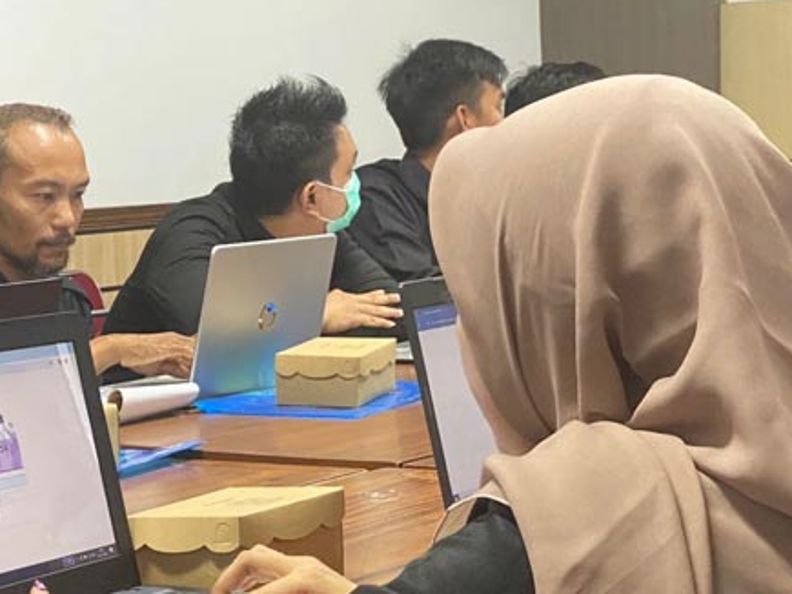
> Looking at this photo, is the man wearing blue face mask at (264, 208) or the cardboard box at (235, 531) farther from where the picture was taken?
man wearing blue face mask
> For my lab report, what is the width of the man wearing blue face mask at (264, 208), in metres? A rough figure will do.
0.5
